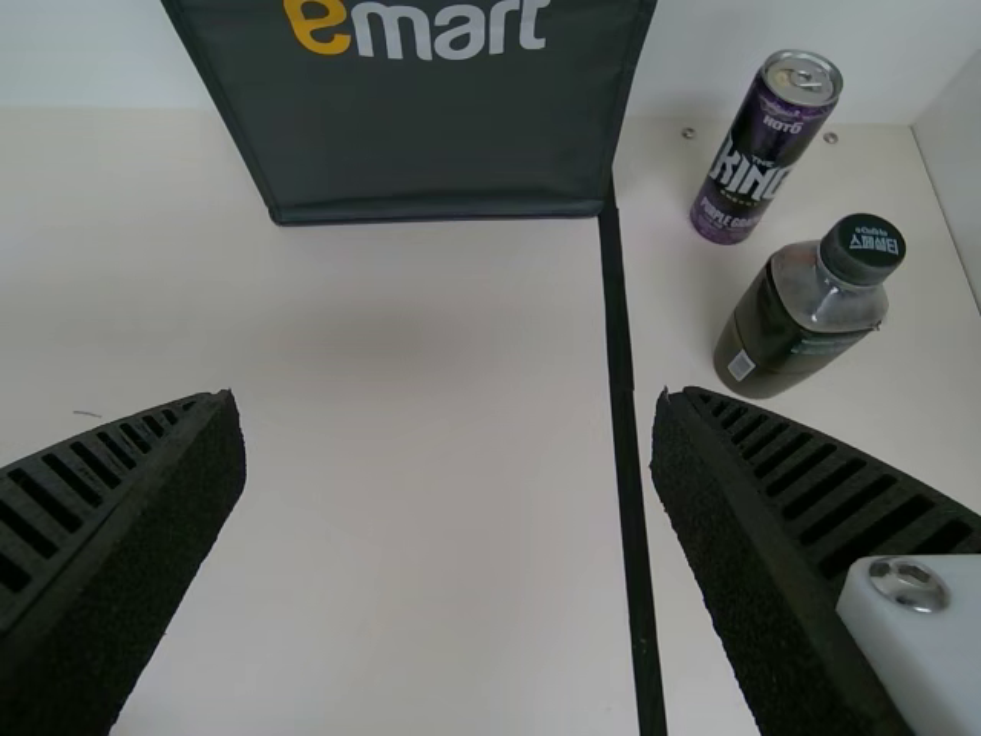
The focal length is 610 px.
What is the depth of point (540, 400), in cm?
46.2
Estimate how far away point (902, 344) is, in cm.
49.1
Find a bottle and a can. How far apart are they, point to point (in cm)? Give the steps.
Bottle: pixel (816, 299), depth: about 35.4 cm
Can: pixel (794, 91), depth: about 39.9 cm
Gap across the image: about 14.5 cm
Depth gap = 39.9 - 35.4 = 4.5 cm
Total distance = sqrt(gap across the image^2 + depth gap^2) = sqrt(14.5^2 + 4.5^2) = 15.2 cm
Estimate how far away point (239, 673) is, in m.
0.380
